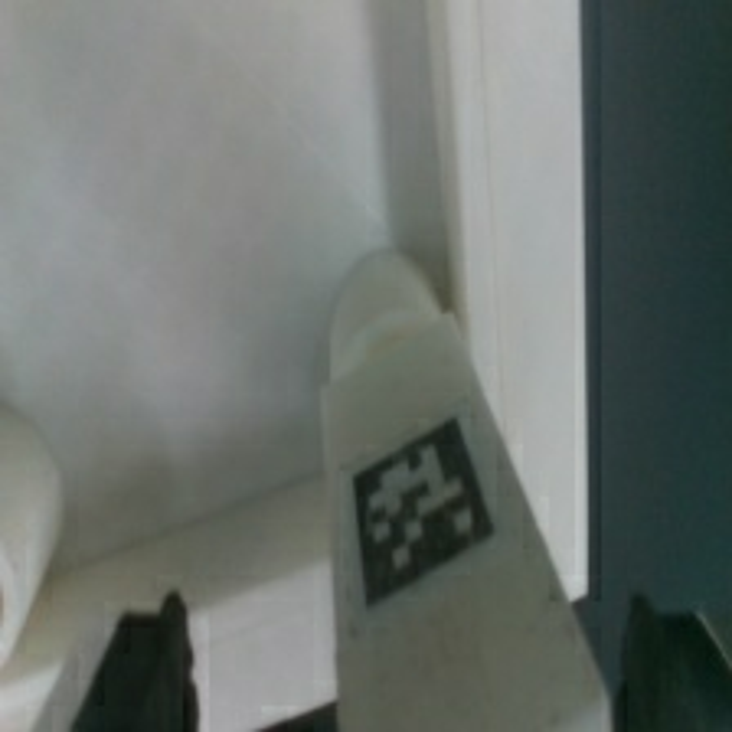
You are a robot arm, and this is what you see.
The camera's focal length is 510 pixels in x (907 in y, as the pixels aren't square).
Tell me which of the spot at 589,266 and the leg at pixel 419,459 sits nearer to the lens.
the leg at pixel 419,459
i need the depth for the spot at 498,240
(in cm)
11.7 centimetres
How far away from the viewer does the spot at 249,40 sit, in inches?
5.0 inches
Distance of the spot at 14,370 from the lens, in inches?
5.6 inches
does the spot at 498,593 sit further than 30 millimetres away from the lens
yes
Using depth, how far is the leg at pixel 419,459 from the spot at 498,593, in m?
0.023 metres
